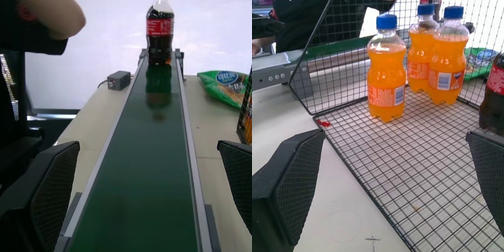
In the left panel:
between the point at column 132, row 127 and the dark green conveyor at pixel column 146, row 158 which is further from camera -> The point at column 132, row 127
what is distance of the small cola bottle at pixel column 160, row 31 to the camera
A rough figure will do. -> Approx. 44 centimetres
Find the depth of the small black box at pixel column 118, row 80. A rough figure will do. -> Approx. 54 centimetres
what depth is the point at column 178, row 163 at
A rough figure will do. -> Approx. 19 centimetres
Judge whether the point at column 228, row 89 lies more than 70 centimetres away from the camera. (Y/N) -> N
